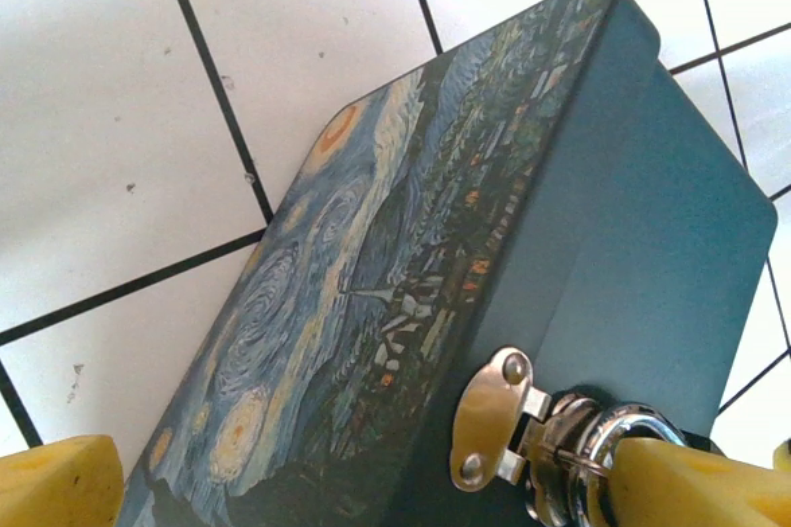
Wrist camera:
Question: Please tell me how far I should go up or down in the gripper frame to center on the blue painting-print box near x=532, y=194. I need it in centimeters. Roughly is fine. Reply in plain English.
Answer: The up/down move of the end effector in its own frame that lines it up with the blue painting-print box near x=532, y=194 is 5 cm up.

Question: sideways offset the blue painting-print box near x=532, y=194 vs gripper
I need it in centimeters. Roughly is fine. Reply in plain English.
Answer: The sideways correction needed to align the end effector with the blue painting-print box near x=532, y=194 is 3 cm right.

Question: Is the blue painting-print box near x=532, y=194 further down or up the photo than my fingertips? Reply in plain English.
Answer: The blue painting-print box near x=532, y=194 is further up in the photo.

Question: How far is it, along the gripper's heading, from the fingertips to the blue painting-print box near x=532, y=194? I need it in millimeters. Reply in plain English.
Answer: Counting only the direction the gripper points, the blue painting-print box near x=532, y=194 is ahead of the jaw tips by 14 mm.

